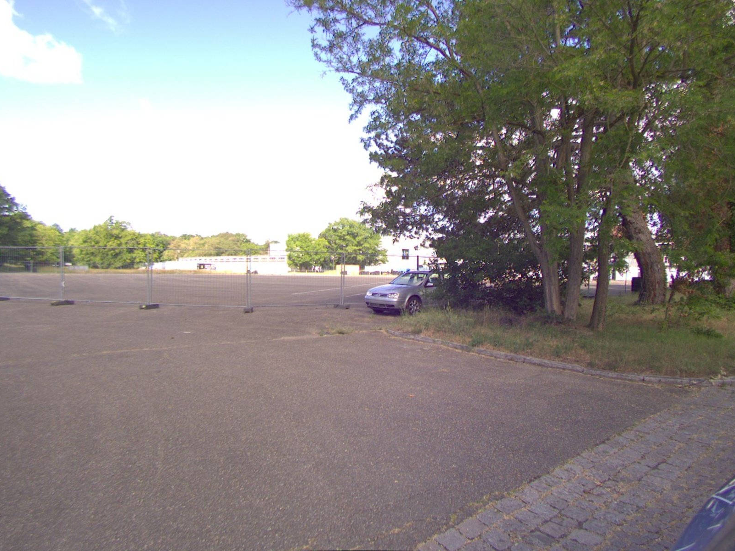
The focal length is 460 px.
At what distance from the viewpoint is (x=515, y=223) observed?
13.5 meters

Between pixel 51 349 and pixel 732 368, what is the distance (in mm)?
11110

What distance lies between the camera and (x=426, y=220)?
1854 centimetres

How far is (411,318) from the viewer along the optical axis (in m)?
11.7

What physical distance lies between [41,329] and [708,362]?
42.3ft

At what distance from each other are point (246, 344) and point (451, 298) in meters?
5.72

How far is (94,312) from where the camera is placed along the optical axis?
44.5 ft

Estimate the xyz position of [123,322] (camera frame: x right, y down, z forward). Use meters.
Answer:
(-6.19, 1.15, 11.50)

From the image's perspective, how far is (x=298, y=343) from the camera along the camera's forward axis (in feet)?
29.4

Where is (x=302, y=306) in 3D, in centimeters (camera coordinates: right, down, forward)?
(-235, 109, 1636)

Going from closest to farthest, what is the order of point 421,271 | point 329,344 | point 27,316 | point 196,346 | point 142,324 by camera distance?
point 196,346 → point 329,344 → point 142,324 → point 27,316 → point 421,271

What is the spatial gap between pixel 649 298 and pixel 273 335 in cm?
1420

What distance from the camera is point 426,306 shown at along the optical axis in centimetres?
1267

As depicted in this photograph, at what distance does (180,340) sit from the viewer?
8967 mm

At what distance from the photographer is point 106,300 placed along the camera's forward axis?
57.5 ft

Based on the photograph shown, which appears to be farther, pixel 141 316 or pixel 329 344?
pixel 141 316

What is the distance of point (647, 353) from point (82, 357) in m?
9.10

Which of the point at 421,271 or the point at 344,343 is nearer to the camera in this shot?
the point at 344,343

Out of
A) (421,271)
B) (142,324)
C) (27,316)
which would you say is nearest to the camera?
(142,324)

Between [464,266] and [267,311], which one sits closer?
[464,266]

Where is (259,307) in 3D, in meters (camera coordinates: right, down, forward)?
(-3.79, 1.07, 15.97)

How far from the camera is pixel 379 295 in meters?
14.4

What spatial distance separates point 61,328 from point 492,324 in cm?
975
